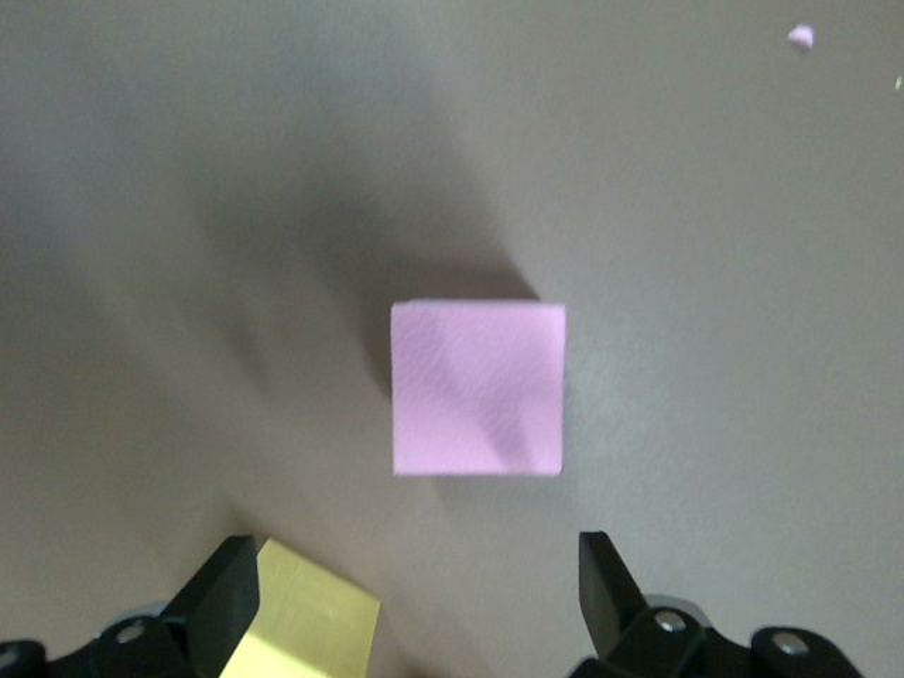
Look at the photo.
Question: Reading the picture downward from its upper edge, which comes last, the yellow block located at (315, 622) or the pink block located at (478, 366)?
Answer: the yellow block

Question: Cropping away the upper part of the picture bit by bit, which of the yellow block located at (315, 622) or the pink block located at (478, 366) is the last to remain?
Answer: the yellow block

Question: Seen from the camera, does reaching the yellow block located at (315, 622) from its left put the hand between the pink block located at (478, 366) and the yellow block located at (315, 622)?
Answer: no

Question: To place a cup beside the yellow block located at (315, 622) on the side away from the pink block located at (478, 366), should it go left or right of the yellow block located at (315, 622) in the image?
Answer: left

